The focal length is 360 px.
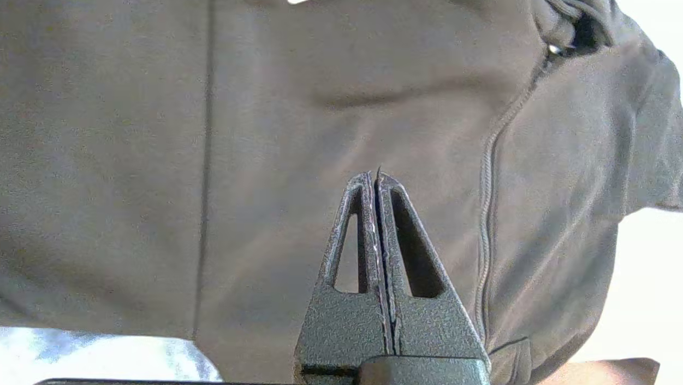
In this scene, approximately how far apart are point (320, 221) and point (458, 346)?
0.175 metres

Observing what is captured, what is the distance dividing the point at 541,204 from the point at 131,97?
14.68 inches

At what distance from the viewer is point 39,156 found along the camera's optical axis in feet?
0.531

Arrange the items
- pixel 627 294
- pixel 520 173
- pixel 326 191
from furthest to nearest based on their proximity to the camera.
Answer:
pixel 627 294
pixel 520 173
pixel 326 191

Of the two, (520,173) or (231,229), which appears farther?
(520,173)

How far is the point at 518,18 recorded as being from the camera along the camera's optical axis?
241 millimetres

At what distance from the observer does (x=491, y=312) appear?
354 mm

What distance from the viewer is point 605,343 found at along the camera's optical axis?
23.10 inches

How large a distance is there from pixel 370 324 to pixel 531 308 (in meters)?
0.389

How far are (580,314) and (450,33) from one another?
0.373 metres

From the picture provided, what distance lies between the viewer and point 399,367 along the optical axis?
64mm

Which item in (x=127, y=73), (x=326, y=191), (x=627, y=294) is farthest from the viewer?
(x=627, y=294)

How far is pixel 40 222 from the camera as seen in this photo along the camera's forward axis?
0.540 feet

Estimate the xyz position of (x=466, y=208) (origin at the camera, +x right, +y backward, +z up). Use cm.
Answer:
(11.4, -31.9, -1.4)

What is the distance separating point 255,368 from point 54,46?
208 mm

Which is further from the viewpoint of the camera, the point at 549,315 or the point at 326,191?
the point at 549,315

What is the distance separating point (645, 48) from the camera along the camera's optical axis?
1.347 ft

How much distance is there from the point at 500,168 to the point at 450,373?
0.303m

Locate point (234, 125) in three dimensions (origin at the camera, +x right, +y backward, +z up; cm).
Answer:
(-6.0, -19.7, 3.8)

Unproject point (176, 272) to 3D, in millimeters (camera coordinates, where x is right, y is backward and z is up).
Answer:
(-89, -189, -43)

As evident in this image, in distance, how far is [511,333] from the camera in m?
0.386

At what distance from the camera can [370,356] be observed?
69 mm

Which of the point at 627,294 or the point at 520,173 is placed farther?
the point at 627,294
